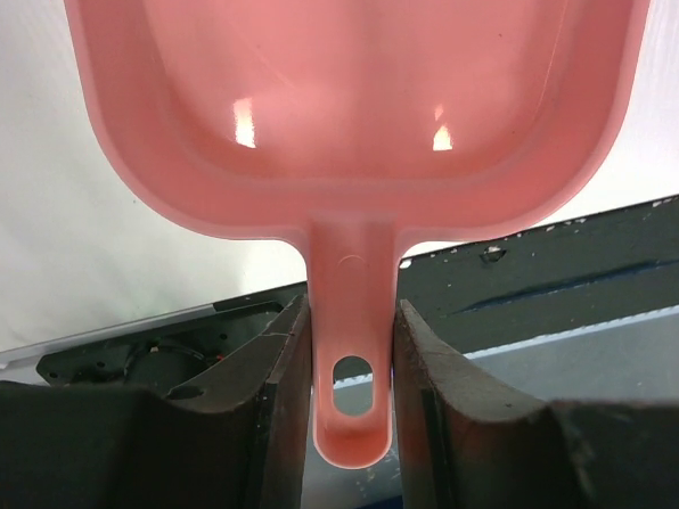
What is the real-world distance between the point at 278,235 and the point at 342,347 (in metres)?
0.038

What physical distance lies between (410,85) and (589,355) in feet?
1.248

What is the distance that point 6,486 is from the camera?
31 millimetres

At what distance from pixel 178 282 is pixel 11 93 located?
5.77 inches

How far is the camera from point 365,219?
0.413ft

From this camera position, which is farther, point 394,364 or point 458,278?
point 458,278

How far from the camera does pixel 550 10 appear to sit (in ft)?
0.394

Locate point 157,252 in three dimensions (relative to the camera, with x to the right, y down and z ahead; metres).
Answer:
(-0.123, -0.002, 0.302)

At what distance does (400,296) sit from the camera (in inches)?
13.52

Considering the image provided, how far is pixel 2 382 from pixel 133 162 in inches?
13.50

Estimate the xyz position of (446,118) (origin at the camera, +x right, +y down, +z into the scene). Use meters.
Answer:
(0.033, -0.042, 0.136)

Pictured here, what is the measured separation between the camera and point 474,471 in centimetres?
5.3

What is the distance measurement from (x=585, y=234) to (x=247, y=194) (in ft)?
0.923

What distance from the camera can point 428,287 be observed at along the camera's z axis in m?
0.341

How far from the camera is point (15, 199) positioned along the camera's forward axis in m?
0.270

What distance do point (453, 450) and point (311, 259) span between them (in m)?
0.082

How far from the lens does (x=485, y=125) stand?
5.34 inches

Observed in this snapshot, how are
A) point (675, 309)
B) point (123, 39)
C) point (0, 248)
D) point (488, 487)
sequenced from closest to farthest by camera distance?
point (488, 487), point (123, 39), point (0, 248), point (675, 309)

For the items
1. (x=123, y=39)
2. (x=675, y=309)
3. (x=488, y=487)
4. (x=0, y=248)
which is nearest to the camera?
(x=488, y=487)

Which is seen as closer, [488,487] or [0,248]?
[488,487]

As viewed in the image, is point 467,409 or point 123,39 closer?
point 467,409

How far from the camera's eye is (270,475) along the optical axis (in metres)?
0.075

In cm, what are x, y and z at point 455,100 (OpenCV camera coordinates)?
(3.5, -4.7, 13.4)
